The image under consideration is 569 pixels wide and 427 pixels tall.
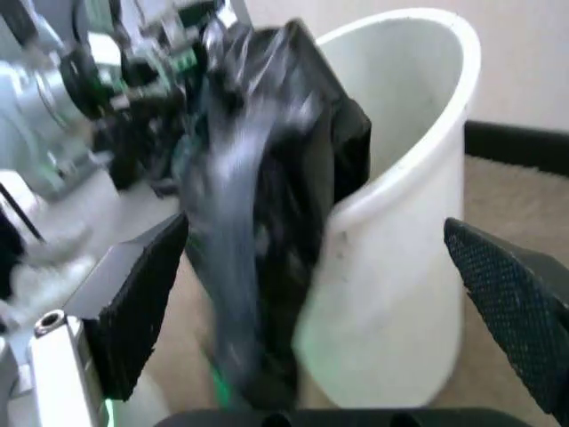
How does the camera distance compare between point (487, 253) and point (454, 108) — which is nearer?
point (487, 253)

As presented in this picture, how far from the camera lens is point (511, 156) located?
18.08 inches

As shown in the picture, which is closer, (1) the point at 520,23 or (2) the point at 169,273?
(2) the point at 169,273

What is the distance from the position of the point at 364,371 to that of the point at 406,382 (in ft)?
0.169

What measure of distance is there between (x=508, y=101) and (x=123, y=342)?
1.806 ft

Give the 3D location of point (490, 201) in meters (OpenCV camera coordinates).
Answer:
(0.328, -0.017, 0.448)

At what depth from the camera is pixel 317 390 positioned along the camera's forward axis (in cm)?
37.3

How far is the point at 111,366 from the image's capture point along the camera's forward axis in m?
0.068

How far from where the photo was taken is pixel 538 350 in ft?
0.247

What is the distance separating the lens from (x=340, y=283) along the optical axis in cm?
19.9

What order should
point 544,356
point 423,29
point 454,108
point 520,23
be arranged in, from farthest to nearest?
1. point 520,23
2. point 423,29
3. point 454,108
4. point 544,356

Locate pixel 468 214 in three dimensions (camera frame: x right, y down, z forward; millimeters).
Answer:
(296, -1, 454)

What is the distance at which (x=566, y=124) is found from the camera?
1.286ft

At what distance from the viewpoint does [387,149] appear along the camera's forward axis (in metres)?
0.366

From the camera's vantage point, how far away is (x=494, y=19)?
0.395m

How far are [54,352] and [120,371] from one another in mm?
17

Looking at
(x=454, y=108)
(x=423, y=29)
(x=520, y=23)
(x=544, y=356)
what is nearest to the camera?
(x=544, y=356)

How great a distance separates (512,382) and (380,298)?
0.736ft

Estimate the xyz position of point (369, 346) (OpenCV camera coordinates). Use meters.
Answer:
(0.074, 0.083, 0.242)

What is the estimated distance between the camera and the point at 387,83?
1.082ft

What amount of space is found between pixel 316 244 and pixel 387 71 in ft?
0.801

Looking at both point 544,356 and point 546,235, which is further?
point 546,235

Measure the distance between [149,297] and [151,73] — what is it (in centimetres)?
29.6
